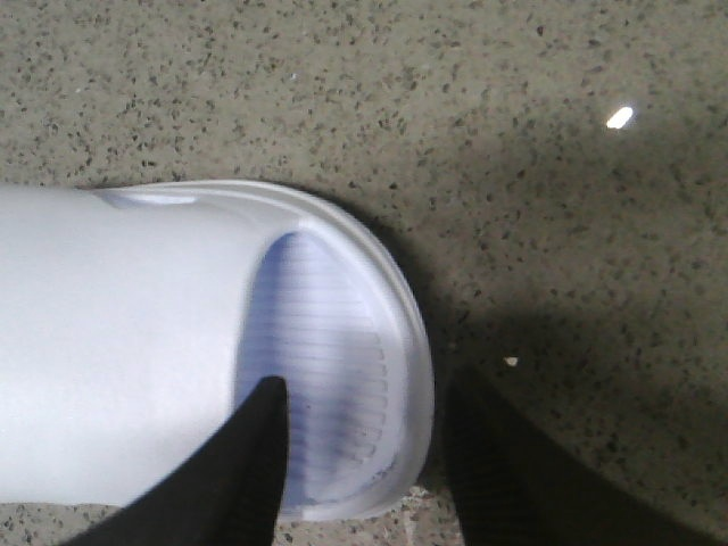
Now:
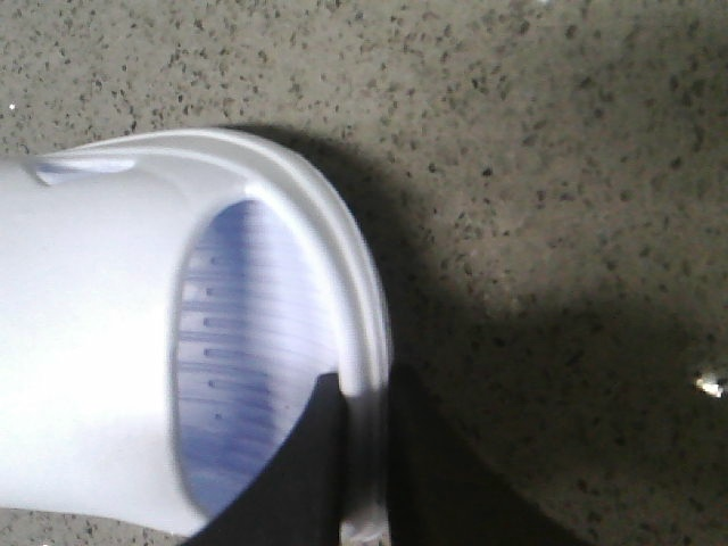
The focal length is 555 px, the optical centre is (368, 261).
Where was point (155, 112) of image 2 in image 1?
[109, 146]
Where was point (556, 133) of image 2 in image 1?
[440, 155]
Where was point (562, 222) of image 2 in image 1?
[448, 217]
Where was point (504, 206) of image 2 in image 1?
[406, 208]
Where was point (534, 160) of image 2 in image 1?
[425, 174]
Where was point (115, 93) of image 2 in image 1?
[70, 132]
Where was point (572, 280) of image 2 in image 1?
[458, 258]
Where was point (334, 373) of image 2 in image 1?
moved
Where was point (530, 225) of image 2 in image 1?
[426, 221]
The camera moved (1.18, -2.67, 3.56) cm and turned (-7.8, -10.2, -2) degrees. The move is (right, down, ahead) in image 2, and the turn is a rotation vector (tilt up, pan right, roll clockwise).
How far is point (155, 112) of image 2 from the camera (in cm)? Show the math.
Same point in image 1: (109, 146)
Lens distortion: small
With the camera's turn undone = (109, 146) rotated by (7.8, 10.2, 2) degrees = (219, 67)
Parallax in x = 219 - 155 = 64 px
Pixels from centre = 219 - 368 = -149 px
Depth = (focal length * move right - pixels from centre * move ahead) / parallax = (555 * 1.18 - (-149) * 3.56) / 64 = (654.9 - (-530.44)) / 64 = 1185.34 / 64 = 18.5 cm
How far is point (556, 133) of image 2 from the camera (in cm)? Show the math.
Same point in image 1: (440, 155)
Lens distortion: small
With the camera's turn undone = (440, 155) rotated by (7.8, 10.2, 2) degrees = (554, 72)
Parallax in y = 72 - 133 = -61 px
Pixels from centre = 72 - 261 = -189 px
Depth = (focal length * move down - pixels from centre * move ahead) / parallax = (555 * (-2.67) - (-189) * 3.56) / (-61) = (-1481.85 - (-672.84)) / (-61) = -809.01 / (-61) = 13.3 cm
